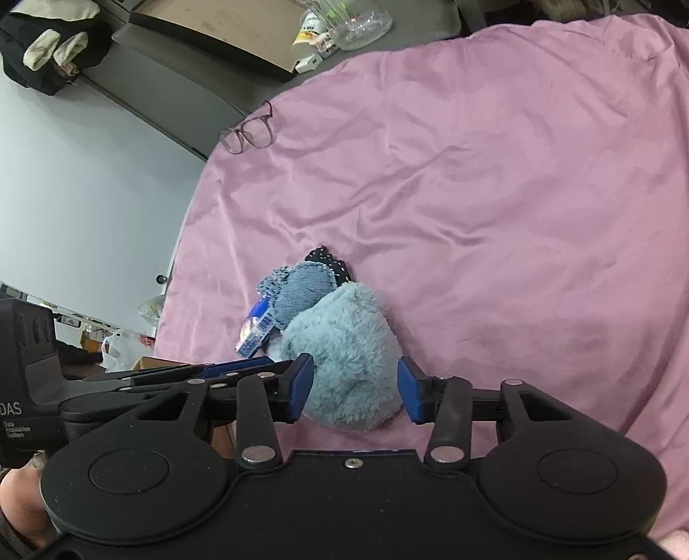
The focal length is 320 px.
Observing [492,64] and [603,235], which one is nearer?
[603,235]

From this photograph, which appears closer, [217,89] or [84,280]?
[217,89]

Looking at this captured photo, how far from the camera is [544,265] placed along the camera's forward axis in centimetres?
18.7

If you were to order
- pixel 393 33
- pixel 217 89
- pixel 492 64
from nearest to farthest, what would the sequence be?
1. pixel 492 64
2. pixel 393 33
3. pixel 217 89

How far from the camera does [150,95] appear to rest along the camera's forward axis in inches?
39.65

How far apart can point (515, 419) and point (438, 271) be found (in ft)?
0.570

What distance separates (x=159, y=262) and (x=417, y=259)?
1.428m

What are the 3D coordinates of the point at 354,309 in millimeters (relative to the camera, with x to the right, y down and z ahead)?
(0, 14, 182)

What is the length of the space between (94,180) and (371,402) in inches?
58.16

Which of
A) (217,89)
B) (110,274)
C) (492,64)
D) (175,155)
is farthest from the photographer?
(175,155)

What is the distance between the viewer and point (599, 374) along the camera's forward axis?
0.146 metres

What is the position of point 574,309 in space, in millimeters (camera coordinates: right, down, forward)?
(139, 17, 168)

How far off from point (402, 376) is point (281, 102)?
457mm

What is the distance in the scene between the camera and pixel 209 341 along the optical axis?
1.213 feet

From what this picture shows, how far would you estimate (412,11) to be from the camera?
0.428 meters

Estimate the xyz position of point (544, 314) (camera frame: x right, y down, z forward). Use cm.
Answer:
(12.1, 1.9, 17.8)

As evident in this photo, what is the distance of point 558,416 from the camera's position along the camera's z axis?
0.220ft

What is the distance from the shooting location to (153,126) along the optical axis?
1198 millimetres

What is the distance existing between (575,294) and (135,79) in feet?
5.045

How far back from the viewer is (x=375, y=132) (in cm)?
31.7

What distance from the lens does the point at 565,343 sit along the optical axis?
0.165 m

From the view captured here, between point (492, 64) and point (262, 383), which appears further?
point (492, 64)

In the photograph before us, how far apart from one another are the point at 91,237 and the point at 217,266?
1117mm
